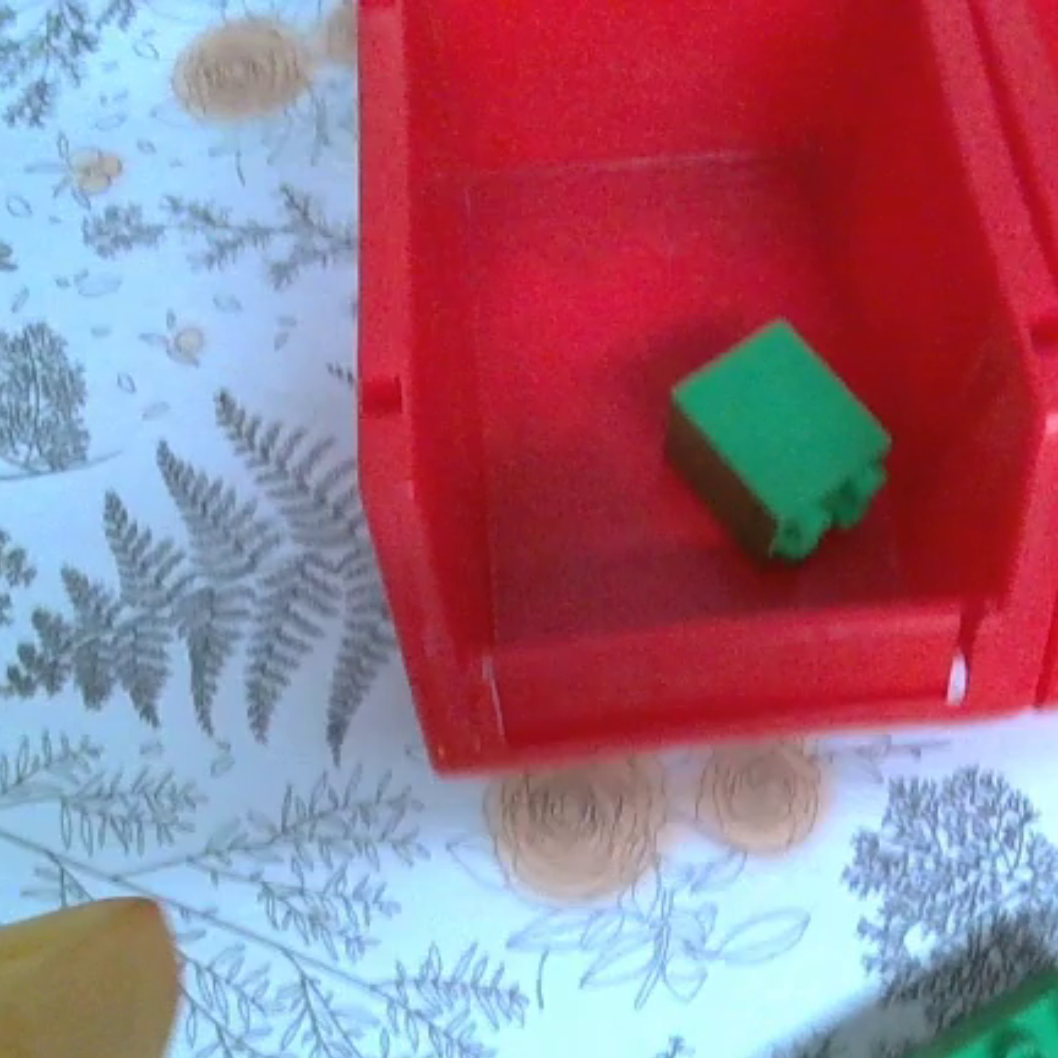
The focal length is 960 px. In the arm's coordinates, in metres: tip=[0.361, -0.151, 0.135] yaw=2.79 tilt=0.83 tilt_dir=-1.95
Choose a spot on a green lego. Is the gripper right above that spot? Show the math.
Green lego: pixel (772, 442)
Where the gripper would land: (619, 953)
Error right in the picture ~ 0.034 m
Error up in the picture ~ 0.101 m
Picture right, in the arm's axes = (cos(yaw), sin(yaw)) = (cos(2.79), sin(2.79)) = (-0.939, 0.344)
Picture up, in the arm's axes = (-sin(yaw), cos(yaw)) = (-0.344, -0.939)
Move = error right * picture right + error up * picture up = 0.034 * (-0.939, 0.344) + 0.101 * (-0.344, -0.939) = (-0.067, -0.083) m
Target = tip + move = (0.361, -0.151) + (-0.067, -0.083) = (0.294, -0.234) m
Distance to move = sqrt((-0.067)**2 + (-0.083)**2) = 0.107 m
Lined up (within 0.02 m)? 0.107 >= 0.02, so no
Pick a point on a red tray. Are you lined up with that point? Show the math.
Red tray: pixel (611, 184)
Where the gripper would land: (619, 953)
Error right in the picture ~ 0.001 m
Error up in the picture ~ 0.198 m
Picture right, in the arm's axes = (cos(yaw), sin(yaw)) = (cos(2.79), sin(2.79)) = (-0.939, 0.344)
Picture up, in the arm's axes = (-sin(yaw), cos(yaw)) = (-0.344, -0.939)
Move = error right * picture right + error up * picture up = 0.001 * (-0.939, 0.344) + 0.198 * (-0.344, -0.939) = (-0.069, -0.186) m
Target = tip + move = (0.361, -0.151) + (-0.069, -0.186) = (0.292, -0.337) m
Distance to move = sqrt((-0.069)**2 + (-0.186)**2) = 0.198 m
Lined up (within 0.02 m)? 0.198 >= 0.02, so no
